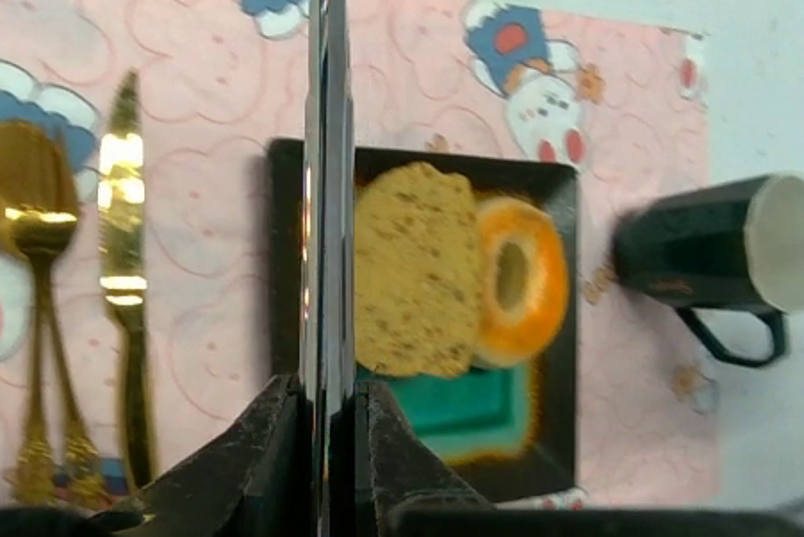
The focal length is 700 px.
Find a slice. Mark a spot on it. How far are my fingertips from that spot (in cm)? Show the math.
Where the fingertips would meet: pixel (330, 396), depth ≈ 14.9 cm
Slice: pixel (418, 261), depth ≈ 35.8 cm
Ahead = object depth − fingertip depth = 35.8 − 14.9 = 20.9 cm
Right of the fingertips ≈ 3.7 cm
Down from the fingertips ≈ -4.5 cm
Total distance = √(ahead² + right² + down²) = √(20.9² + 3.7² + (-4.5)²) = 21.7 cm
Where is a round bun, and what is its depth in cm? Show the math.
Position in the image: (525, 288)
Edges: (520, 363), (524, 203)
Span in pixels = √((524 − 520)² + (363 − 203)²) = 160 px
Physical span ≈ 9.1 cm
Depth = focal length × physical span ÷ span in pixels = 700 × 9.1 ÷ 160 = 39.8 cm
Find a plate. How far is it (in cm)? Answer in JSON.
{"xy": [501, 425], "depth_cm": 43.6}
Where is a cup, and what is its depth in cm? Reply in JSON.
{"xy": [744, 247], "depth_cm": 39.2}
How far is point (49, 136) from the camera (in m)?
0.320
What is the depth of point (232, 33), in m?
0.361
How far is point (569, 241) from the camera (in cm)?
43.8
